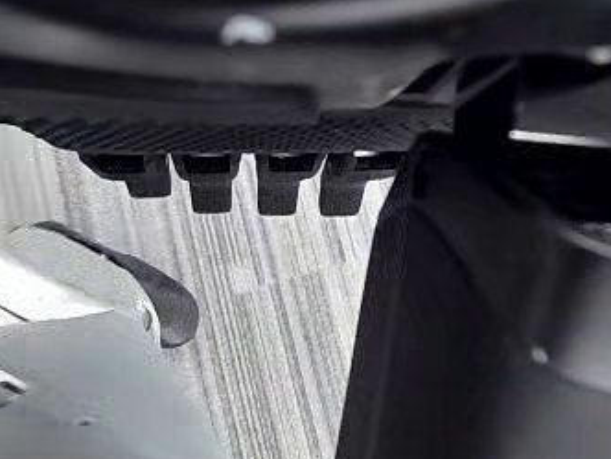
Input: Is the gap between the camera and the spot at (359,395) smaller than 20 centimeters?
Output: yes
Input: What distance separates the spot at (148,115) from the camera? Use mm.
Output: Depth: 59 millimeters.
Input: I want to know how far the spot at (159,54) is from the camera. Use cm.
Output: 4.7 centimeters, roughly.
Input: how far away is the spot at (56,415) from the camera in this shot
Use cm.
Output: The spot at (56,415) sits about 10.6 centimeters away.
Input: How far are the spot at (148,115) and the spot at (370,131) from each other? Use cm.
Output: Best guess: 3.4 centimeters.
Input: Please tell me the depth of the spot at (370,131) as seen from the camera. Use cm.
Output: Roughly 8.0 centimeters.
